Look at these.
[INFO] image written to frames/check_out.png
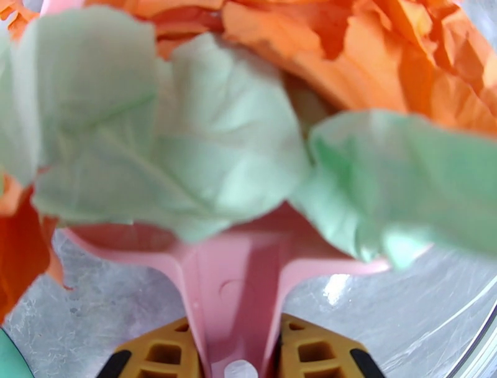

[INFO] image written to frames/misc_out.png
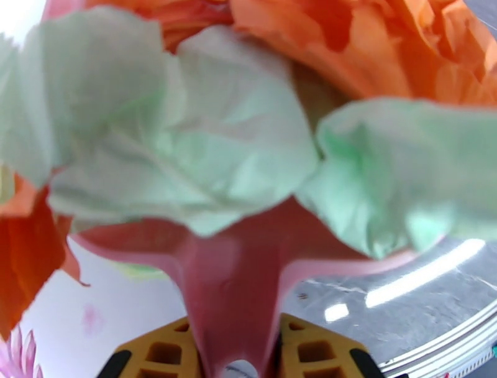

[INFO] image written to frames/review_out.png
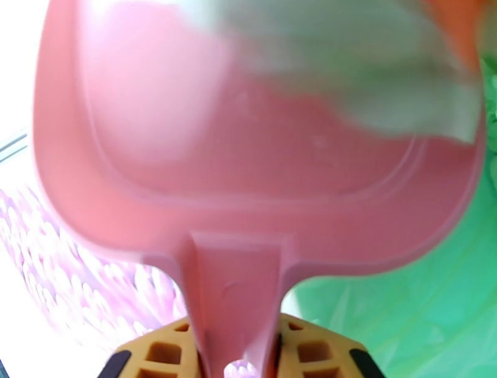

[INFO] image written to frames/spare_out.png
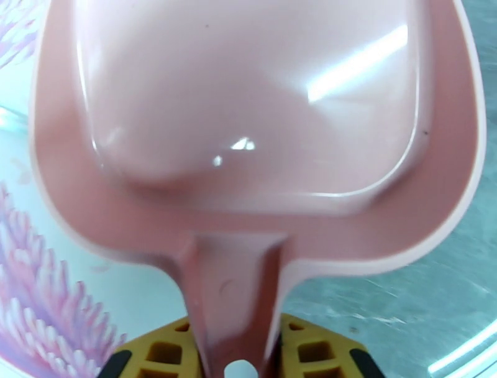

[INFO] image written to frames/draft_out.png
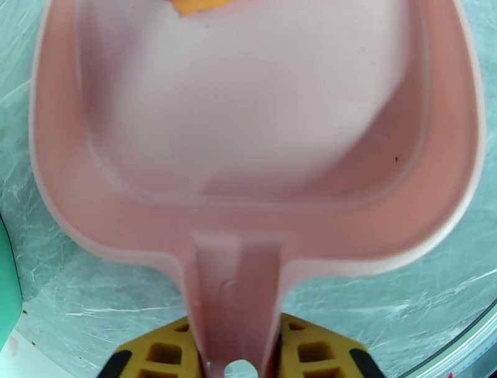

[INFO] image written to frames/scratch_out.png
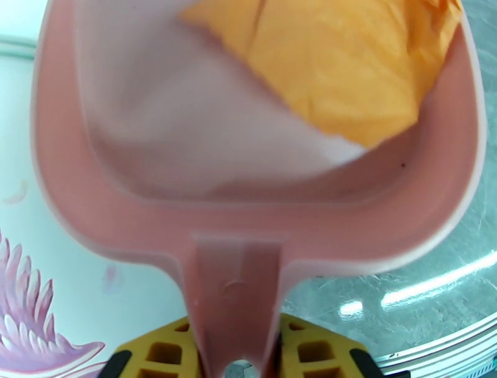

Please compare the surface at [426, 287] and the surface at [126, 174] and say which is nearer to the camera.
surface at [126, 174]
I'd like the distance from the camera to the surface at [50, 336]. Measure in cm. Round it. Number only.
24
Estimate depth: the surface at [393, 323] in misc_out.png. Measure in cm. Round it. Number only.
33
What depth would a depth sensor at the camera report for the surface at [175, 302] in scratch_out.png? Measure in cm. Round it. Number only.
47
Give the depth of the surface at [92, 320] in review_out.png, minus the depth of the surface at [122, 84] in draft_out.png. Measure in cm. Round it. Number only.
26
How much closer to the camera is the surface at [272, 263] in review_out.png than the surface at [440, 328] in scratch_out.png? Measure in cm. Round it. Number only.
23
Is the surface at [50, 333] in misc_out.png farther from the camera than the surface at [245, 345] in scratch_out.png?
Yes
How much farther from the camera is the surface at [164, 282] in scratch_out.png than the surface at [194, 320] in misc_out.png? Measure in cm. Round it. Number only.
40
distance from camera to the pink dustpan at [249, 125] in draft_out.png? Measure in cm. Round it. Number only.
8
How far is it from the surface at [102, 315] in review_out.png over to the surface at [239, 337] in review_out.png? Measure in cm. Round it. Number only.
39
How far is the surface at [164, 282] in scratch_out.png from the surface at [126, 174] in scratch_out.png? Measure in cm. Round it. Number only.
43
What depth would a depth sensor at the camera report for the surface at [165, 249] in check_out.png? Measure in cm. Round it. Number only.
6
